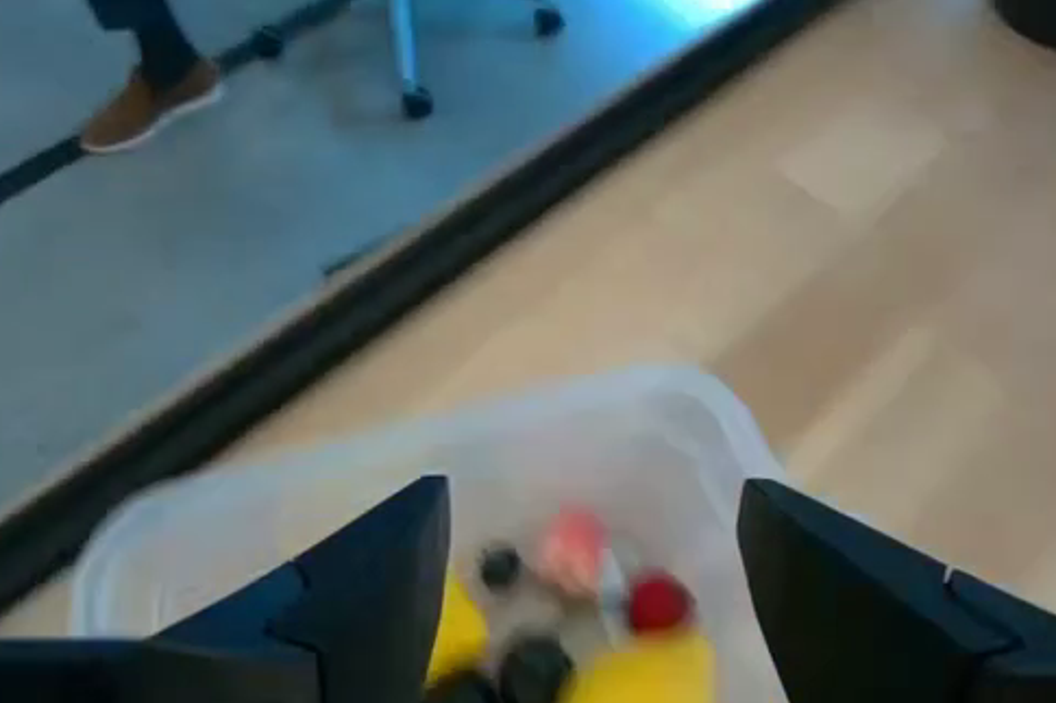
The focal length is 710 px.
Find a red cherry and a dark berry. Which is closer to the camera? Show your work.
Red cherry: at (658, 603), depth ≈ 24.0 cm
Dark berry: at (536, 667), depth ≈ 21.5 cm
Depths: 21.5 < 24.0
Closer: dark berry
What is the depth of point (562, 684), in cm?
21.4
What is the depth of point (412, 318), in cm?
30.6
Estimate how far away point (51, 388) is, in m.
1.123
